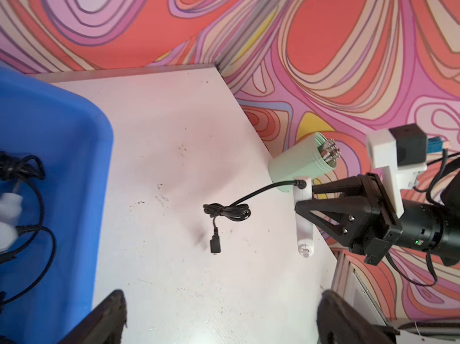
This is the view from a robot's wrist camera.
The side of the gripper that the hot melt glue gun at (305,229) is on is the right.
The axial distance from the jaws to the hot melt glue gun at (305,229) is 0.183 m.
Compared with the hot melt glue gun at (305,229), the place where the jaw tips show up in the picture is lower.
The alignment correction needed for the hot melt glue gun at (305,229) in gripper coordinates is 0.117 m right and 0.113 m down.
